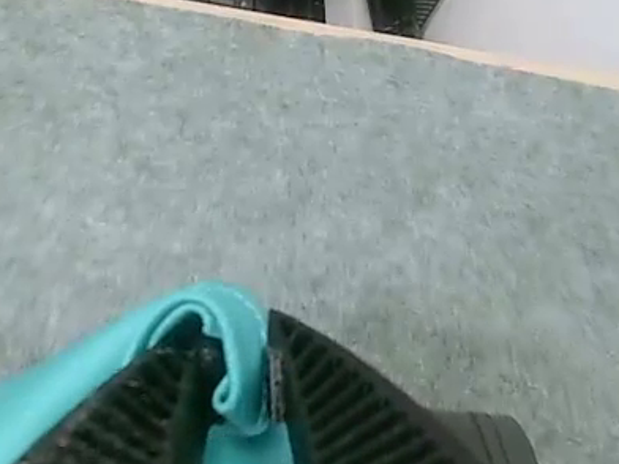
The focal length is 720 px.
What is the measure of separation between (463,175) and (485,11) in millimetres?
806

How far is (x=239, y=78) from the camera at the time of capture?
352mm

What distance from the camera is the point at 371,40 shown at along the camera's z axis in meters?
0.39

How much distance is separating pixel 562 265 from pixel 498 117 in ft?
0.28

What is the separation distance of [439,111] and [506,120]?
3.7cm

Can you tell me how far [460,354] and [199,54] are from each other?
0.19 m

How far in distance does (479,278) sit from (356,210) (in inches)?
2.54

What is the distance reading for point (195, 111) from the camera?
336mm

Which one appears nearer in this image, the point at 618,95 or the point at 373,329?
the point at 373,329

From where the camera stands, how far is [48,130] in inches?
12.26

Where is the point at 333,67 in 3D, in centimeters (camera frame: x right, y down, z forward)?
(1.3, -8.5, 37.1)

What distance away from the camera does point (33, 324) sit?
0.893 ft

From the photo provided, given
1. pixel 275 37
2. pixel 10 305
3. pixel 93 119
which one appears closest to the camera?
pixel 10 305

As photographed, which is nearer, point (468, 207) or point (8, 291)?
point (8, 291)

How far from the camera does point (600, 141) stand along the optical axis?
15.50 inches

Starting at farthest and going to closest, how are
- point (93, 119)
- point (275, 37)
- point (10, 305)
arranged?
point (275, 37) > point (93, 119) > point (10, 305)

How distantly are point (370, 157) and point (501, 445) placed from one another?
0.15m

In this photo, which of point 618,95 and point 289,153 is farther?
point 618,95

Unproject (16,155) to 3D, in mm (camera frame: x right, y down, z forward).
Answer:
(-124, -33, 302)

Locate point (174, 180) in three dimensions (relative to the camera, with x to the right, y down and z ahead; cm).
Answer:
(-6.0, -2.3, 31.6)

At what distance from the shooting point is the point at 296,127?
0.35 meters

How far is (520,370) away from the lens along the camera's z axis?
0.32m

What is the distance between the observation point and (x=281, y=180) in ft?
1.08
